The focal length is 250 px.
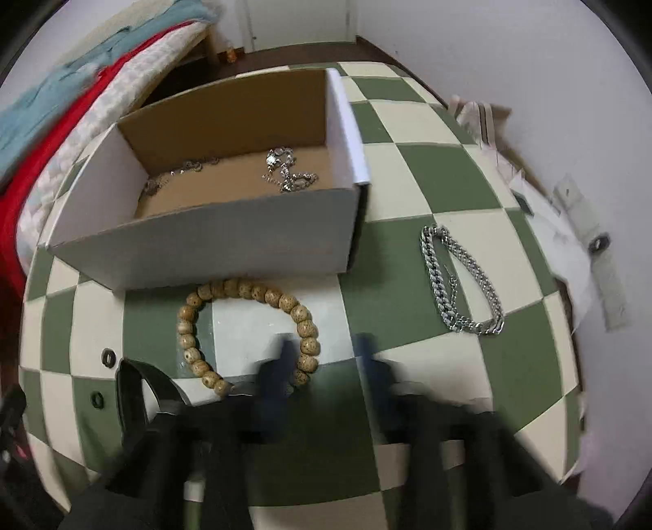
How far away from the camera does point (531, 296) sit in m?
0.137

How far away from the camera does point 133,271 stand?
0.375 ft

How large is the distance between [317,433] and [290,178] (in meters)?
0.163

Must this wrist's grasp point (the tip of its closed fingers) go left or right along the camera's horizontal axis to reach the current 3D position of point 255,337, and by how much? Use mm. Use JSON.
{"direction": "left", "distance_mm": 38}

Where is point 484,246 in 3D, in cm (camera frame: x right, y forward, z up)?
(11.4, 15.2, 2.2)

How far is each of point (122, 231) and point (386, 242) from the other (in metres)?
0.145

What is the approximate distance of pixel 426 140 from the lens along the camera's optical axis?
0.195 metres

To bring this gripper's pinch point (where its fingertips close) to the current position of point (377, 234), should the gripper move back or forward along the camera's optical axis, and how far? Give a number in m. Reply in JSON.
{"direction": "forward", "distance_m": 0.025}

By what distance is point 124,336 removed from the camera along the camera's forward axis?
12.7cm

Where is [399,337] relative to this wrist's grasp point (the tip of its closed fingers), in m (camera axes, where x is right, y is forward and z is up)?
(0.039, 0.001, 0.004)

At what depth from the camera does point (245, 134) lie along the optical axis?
16.7cm

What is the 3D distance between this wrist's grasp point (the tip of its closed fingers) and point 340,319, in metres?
0.017

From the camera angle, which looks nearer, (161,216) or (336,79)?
(161,216)

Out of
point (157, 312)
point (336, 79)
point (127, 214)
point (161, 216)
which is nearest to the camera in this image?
point (161, 216)

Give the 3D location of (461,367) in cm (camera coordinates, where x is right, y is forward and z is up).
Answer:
(7.8, 12.2, -5.1)

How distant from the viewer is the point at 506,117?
50.2 cm

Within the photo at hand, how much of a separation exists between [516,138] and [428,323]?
2.815 feet

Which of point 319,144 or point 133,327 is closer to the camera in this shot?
point 133,327

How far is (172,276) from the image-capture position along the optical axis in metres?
0.127

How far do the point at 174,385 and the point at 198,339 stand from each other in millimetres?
32

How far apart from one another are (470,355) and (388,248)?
83 mm

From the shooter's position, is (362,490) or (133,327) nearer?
(362,490)

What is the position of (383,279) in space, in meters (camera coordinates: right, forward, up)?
(0.034, 0.143, -0.001)

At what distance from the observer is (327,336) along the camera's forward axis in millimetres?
131

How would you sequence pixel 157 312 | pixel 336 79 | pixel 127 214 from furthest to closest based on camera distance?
pixel 127 214
pixel 157 312
pixel 336 79

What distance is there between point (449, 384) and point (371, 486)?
0.071 meters

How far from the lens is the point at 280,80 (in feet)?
0.427
